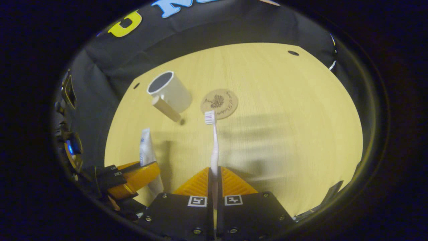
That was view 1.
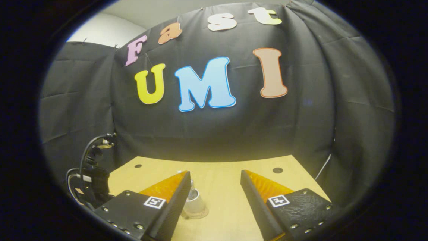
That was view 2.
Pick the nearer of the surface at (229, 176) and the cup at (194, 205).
the cup at (194, 205)
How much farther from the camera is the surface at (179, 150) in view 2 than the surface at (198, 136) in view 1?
0.580 meters
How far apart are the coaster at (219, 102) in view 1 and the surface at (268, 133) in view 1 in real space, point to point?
roughly 0.122 meters
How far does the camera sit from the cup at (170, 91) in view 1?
roughly 0.191 meters
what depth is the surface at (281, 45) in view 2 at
roughly 0.478 meters
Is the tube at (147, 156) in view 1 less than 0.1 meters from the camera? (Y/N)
N
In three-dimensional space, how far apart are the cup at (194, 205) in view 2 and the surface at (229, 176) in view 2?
roughly 0.254 meters
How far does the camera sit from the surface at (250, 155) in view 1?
roughly 0.164 meters
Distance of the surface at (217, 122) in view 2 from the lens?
roughly 0.669 meters
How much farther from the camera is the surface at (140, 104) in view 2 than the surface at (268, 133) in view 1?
0.630 meters
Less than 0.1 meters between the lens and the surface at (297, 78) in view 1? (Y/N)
N
